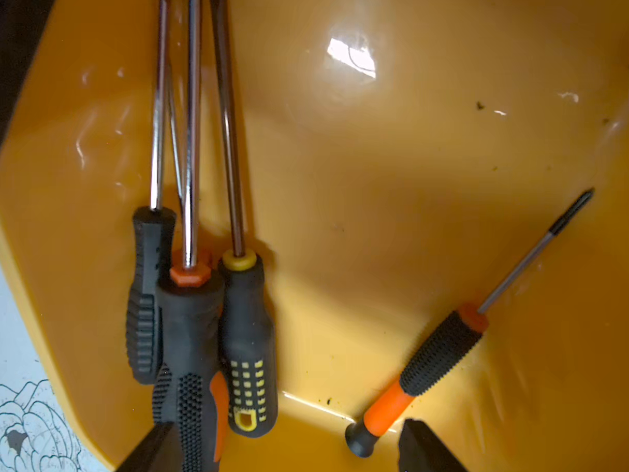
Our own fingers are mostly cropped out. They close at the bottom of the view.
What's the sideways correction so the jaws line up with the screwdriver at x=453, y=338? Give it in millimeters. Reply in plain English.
Centering the tool tip on the screwdriver at x=453, y=338 calls for a sideways translation of 62 mm to the right.

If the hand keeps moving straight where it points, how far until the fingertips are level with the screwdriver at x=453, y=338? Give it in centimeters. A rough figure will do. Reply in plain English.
Along the tool axis, the screwdriver at x=453, y=338 sits beyond the tool tip by 4 cm.

